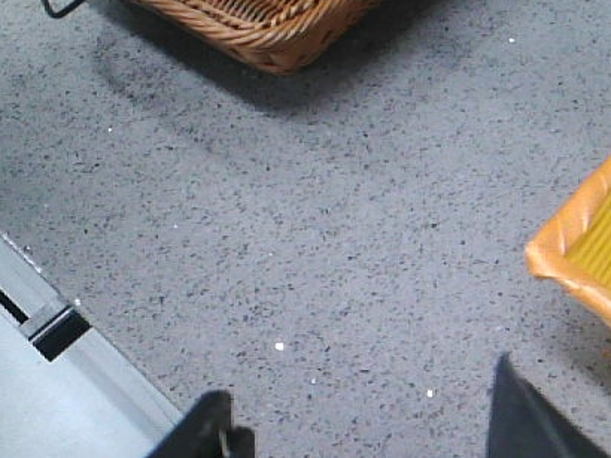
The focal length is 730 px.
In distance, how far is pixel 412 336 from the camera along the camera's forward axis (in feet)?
1.112

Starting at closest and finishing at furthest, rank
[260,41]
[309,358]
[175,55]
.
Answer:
[309,358] → [260,41] → [175,55]

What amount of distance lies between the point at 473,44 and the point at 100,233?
0.810 ft

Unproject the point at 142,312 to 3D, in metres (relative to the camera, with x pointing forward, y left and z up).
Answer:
(0.367, 0.080, -0.041)

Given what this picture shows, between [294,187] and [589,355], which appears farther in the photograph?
[294,187]

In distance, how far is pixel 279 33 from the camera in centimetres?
37.7

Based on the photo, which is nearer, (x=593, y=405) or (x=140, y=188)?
(x=593, y=405)

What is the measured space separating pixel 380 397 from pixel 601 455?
0.803ft

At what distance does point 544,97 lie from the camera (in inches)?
16.37

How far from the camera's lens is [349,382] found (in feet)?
1.082

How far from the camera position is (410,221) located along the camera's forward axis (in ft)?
1.238

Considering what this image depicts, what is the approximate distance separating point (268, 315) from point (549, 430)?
10.61 inches

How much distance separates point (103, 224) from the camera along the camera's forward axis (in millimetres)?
403

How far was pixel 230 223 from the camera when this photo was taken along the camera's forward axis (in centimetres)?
39.3

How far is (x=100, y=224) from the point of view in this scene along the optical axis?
0.403 metres

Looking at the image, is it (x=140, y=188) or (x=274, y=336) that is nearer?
(x=274, y=336)

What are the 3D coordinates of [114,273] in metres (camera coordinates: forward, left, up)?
(0.383, 0.097, -0.023)

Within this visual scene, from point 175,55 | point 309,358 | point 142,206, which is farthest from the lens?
point 175,55

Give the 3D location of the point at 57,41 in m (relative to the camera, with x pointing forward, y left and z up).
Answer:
(0.501, 0.163, 0.124)

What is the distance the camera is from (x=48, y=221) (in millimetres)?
409

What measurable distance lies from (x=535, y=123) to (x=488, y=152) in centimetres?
3.5

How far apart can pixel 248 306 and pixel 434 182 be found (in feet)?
0.392

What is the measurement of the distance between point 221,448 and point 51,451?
1027 mm
